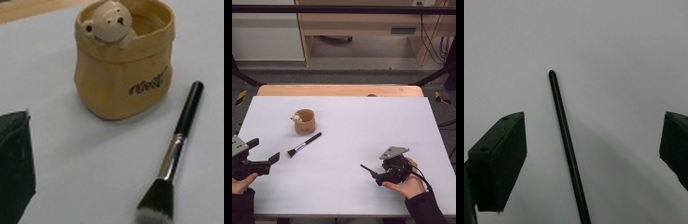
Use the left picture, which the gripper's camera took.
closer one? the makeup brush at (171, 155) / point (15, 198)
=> point (15, 198)
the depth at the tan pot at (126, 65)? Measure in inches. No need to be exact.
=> 10 inches
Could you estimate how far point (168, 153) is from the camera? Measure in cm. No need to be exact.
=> 26 centimetres
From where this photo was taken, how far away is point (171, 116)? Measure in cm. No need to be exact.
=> 30 centimetres
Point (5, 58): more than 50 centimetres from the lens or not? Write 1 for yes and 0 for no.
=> 0
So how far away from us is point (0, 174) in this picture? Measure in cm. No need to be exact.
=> 8 centimetres
